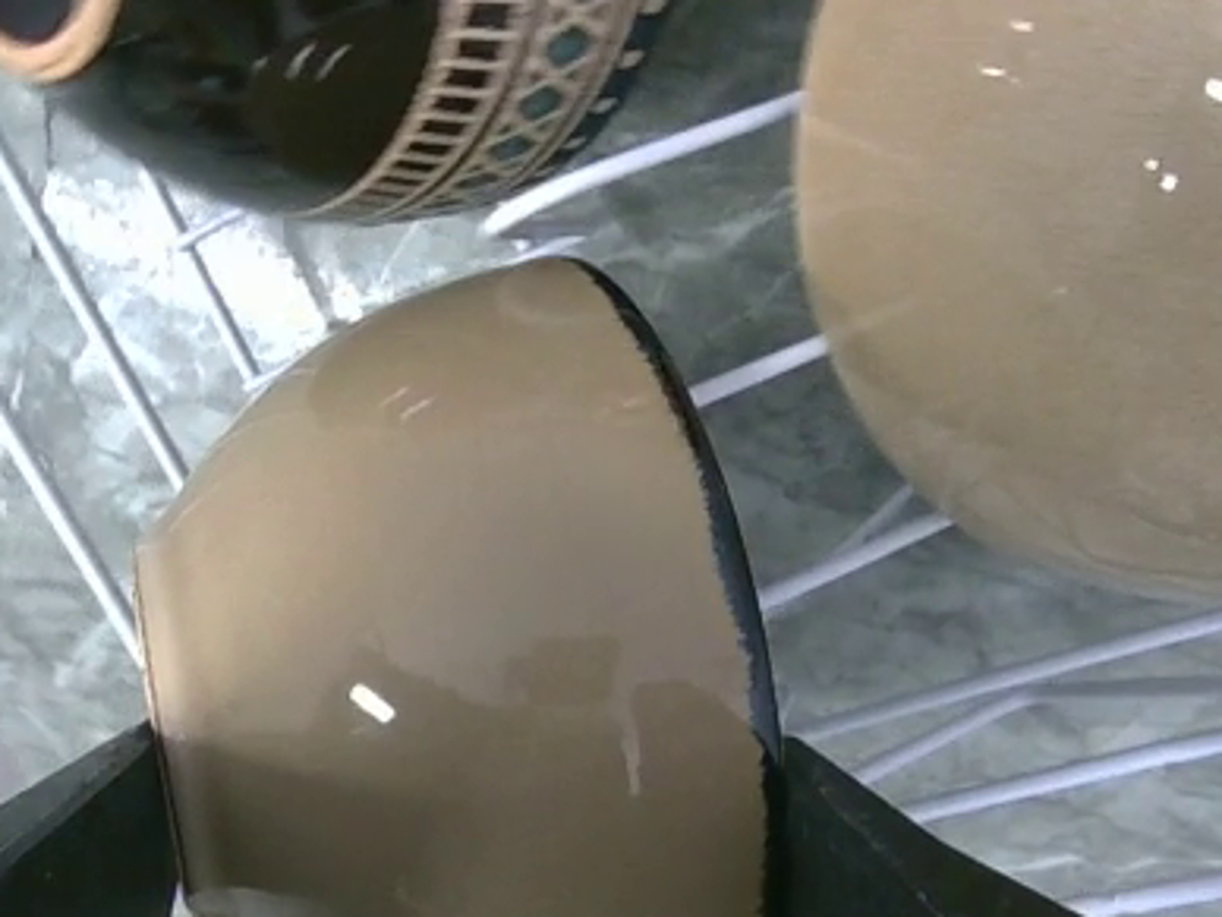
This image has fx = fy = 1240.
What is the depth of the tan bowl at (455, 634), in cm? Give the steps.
True size: about 6.6 cm
Opposite edges: (163, 755), (764, 641)
Size in pixels = sqrt((764 - 163)^2 + (755 - 641)^2) = 612 px
Depth = focal length * true size / size in pixels = 1240 * 6.6 / 612 = 13.4 cm
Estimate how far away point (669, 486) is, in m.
0.13
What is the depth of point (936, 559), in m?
0.24
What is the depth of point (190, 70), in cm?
13.8
